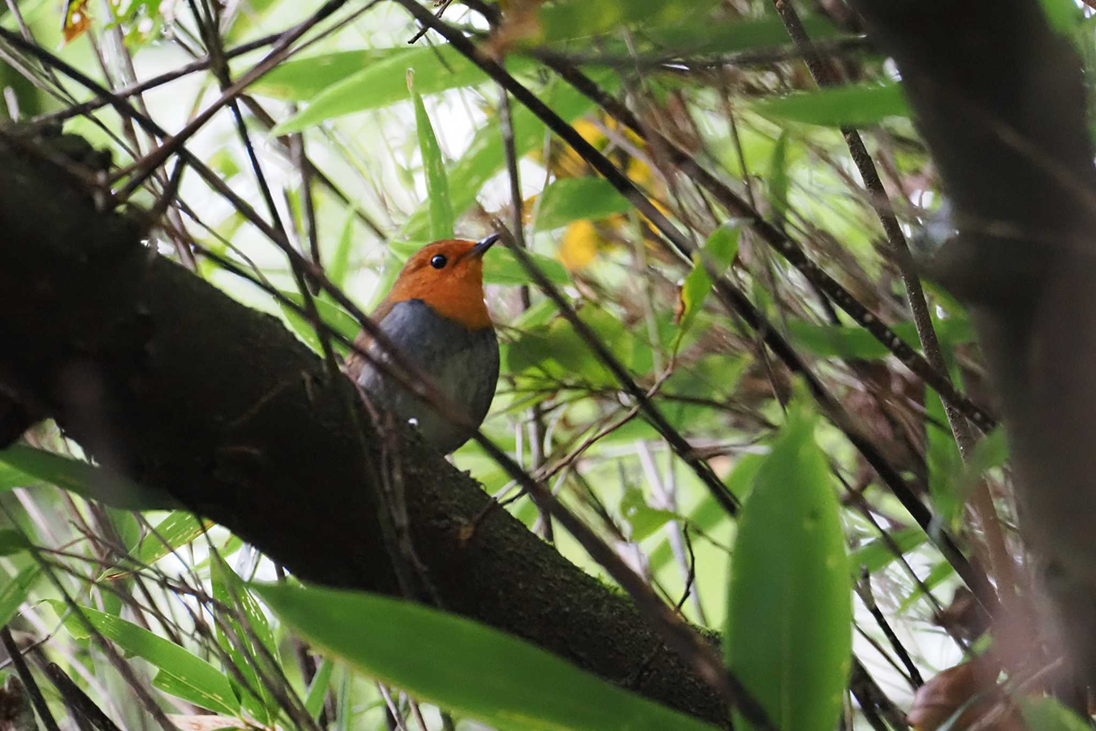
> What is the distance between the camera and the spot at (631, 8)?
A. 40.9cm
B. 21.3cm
A
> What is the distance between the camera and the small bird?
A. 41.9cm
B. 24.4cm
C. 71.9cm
C
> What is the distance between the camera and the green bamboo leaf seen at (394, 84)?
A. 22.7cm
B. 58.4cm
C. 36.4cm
B
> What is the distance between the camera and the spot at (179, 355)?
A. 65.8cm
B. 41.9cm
B
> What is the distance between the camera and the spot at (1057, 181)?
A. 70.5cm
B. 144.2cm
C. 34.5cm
C
